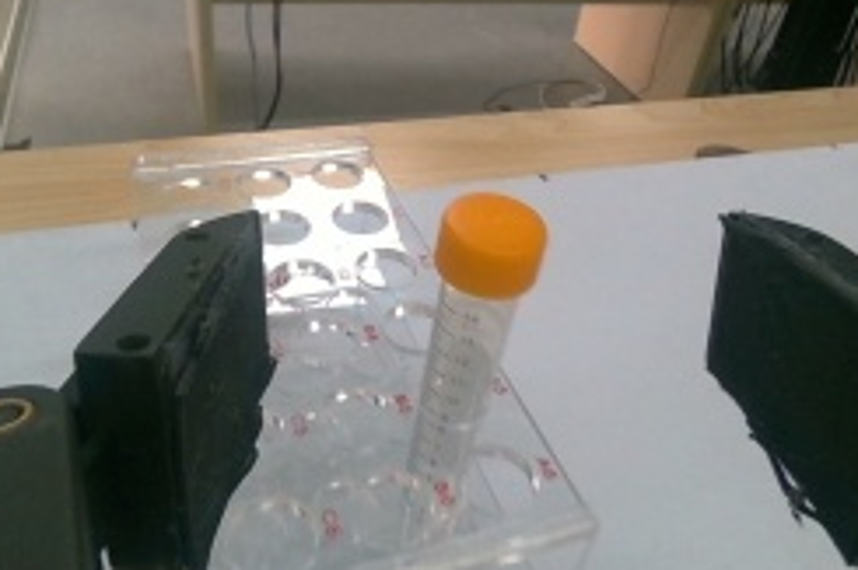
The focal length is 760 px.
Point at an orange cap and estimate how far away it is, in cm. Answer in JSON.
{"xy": [492, 229], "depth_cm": 14.4}
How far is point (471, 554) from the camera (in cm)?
14.6
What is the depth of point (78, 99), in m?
1.746
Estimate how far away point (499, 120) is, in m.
0.477
